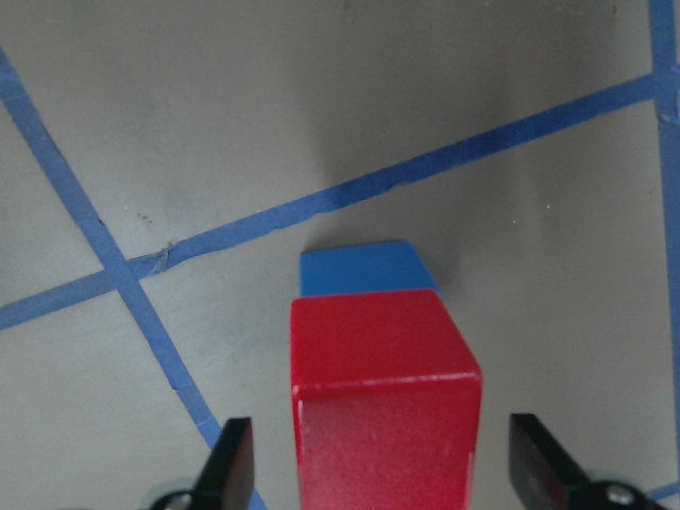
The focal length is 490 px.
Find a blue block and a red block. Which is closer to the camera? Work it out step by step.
Blue block: pixel (386, 266), depth ≈ 19.0 cm
Red block: pixel (386, 376), depth ≈ 12.3 cm
Comparison: 12.3 < 19.0
Closer: red block
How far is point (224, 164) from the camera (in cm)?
19.3
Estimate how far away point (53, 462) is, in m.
0.242
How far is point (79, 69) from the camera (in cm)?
17.6
